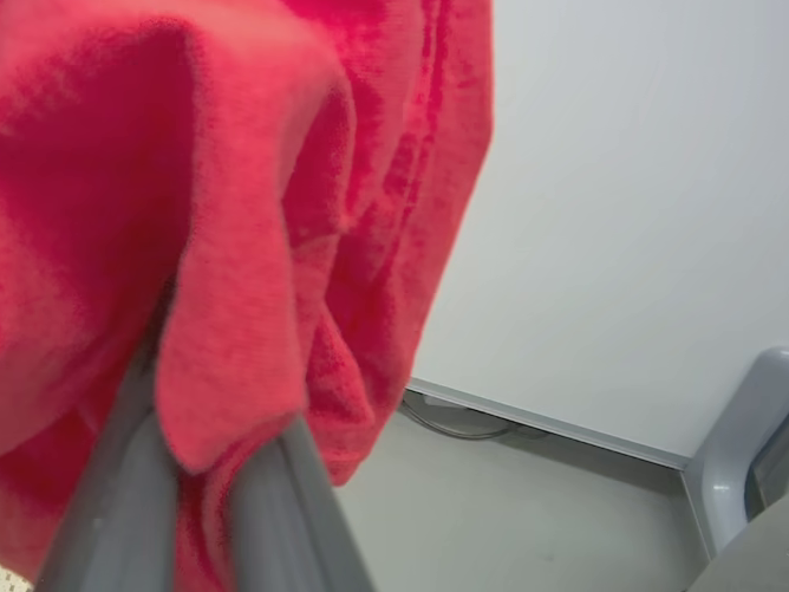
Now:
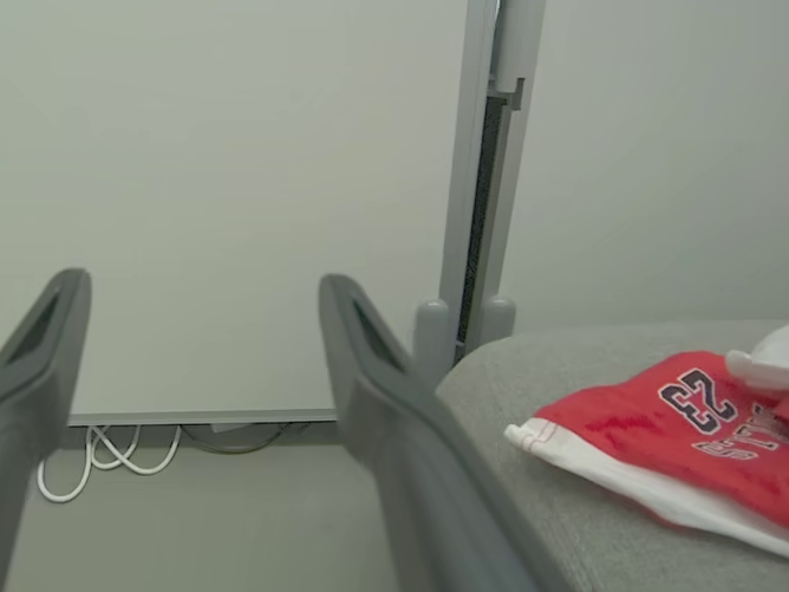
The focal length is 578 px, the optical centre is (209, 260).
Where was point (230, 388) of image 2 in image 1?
[472, 368]
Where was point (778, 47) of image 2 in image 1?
out of view
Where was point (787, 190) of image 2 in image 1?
out of view
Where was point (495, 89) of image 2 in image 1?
out of view
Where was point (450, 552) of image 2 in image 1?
on the gripper
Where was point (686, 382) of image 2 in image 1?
out of view
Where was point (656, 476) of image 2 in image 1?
out of view
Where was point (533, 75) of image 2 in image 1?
out of view
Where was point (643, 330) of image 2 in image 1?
out of view
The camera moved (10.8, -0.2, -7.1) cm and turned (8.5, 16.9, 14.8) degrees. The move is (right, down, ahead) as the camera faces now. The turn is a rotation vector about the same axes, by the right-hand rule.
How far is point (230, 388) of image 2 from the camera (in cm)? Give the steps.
In image 1: (472, 368)
Lens distortion: small
Corrected for the turn = (472, 368) rotated by (-8.5, -16.9, -14.8) degrees = (320, 399)
Shift in x = 320 - 230 = 90 px
Pixels from centre = 320 - 209 = 111 px
Depth = (focal length * move right - pixels from centre * move ahead) / shift = (578 * 10.8 - 111 * (-7.1)) / 90 = (6242.4 - (-788.1)) / 90 = 7030.5 / 90 = 78.1 cm
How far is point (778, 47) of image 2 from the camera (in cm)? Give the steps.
In image 1: out of view, so can't triangulate
Estimated depth ~ 55.9 cm
